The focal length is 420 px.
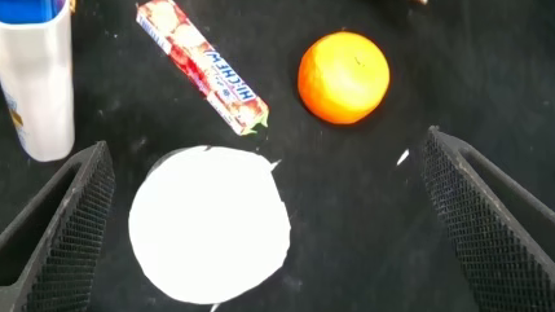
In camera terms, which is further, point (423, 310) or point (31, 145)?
point (423, 310)

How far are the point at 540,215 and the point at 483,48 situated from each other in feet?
1.514

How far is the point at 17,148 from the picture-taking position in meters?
0.257

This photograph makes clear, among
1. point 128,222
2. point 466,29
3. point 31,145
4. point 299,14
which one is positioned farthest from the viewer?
point 466,29

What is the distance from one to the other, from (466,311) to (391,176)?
0.126 meters

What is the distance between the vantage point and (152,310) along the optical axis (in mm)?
258

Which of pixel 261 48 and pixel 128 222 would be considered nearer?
pixel 128 222

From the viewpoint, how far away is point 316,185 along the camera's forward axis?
1.124 feet

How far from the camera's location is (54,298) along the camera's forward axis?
76 mm

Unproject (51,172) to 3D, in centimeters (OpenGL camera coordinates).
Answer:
(-15.0, -1.1, -26.1)

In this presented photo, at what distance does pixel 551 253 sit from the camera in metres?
0.090

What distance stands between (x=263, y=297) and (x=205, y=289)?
0.052 metres

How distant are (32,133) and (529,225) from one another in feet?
0.772

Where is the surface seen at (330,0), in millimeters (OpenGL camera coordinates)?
(51, 154, -426)

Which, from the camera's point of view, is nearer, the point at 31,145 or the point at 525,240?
the point at 525,240

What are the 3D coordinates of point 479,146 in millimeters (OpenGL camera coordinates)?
(199, 9, -438)

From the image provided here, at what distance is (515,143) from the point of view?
463 mm

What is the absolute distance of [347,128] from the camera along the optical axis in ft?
1.238

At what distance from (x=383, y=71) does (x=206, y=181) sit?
0.175 m

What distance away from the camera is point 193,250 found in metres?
0.260

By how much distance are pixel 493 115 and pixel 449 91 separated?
0.058 m

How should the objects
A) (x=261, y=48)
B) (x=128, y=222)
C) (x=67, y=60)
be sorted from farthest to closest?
1. (x=261, y=48)
2. (x=128, y=222)
3. (x=67, y=60)

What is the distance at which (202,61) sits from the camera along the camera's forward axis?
12.51 inches
